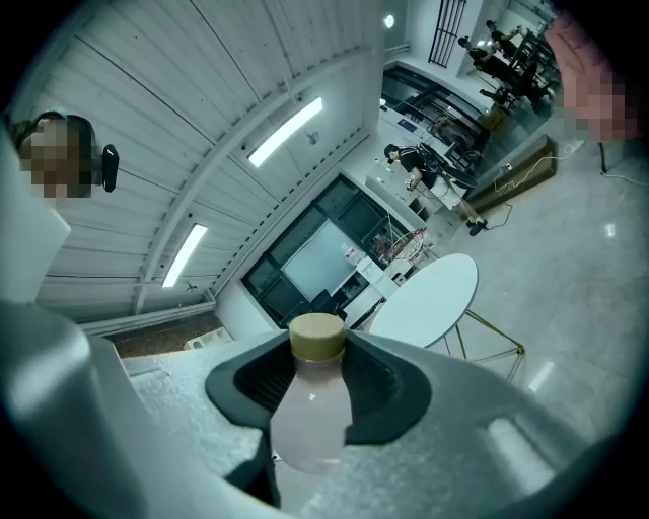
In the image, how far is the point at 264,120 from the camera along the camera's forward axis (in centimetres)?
151.3

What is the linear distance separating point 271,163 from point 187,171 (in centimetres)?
127.2

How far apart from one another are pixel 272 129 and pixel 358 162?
2.01 metres

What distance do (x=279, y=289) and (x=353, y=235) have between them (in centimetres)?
209.1

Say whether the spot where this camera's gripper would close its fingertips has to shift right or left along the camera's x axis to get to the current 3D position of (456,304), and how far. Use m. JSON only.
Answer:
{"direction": "right", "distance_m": 0.374}

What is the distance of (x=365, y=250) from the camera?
3174mm

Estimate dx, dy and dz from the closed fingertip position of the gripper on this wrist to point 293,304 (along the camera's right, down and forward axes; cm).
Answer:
(-61.6, 109.3, 330.2)

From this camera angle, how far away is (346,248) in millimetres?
2703

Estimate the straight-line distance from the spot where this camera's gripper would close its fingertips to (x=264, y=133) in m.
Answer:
2.42

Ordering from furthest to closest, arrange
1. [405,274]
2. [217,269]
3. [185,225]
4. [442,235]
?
[217,269], [405,274], [442,235], [185,225]

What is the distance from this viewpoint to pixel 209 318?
3.13 meters

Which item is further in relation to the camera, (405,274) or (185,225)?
(405,274)

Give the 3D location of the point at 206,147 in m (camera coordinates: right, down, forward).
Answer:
(-1.287, -1.211, 1.279)

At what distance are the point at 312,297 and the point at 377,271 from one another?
157.3 centimetres

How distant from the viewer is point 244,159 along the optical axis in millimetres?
1800

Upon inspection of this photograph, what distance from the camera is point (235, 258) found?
330.6 cm

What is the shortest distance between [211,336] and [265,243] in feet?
7.75

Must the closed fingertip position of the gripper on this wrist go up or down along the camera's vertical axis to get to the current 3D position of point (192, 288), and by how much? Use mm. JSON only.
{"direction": "down", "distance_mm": 547}

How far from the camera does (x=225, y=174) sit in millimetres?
1757

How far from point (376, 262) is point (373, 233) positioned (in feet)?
2.02

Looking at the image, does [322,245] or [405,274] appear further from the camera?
[322,245]

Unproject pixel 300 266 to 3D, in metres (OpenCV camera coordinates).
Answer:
(-0.456, 0.256, 3.465)

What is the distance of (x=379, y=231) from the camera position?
3.16m

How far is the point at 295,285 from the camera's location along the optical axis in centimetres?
345.1

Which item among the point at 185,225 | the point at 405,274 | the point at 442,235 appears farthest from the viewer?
the point at 405,274

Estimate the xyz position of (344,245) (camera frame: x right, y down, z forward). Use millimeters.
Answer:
(422, -163, 2726)

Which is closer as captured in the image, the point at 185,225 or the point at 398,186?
the point at 185,225
